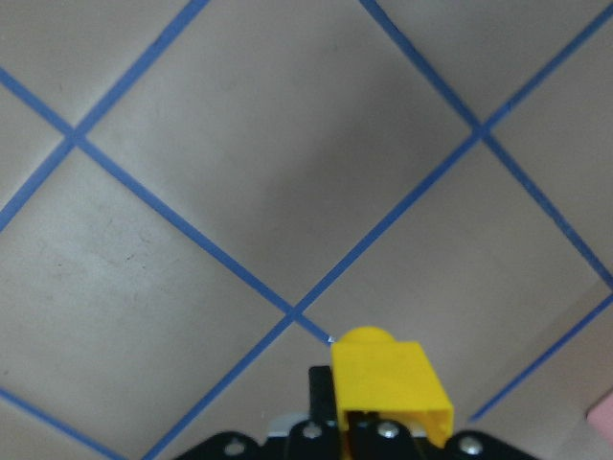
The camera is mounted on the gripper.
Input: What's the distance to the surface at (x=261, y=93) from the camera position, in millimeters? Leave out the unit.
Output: 360
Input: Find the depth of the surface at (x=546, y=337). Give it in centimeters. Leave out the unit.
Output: 46.8
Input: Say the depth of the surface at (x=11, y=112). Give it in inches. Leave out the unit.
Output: 13.5
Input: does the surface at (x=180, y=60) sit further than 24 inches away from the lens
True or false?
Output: false
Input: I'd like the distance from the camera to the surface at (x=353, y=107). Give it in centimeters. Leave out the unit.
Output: 37.3
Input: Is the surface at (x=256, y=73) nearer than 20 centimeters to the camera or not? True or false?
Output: false
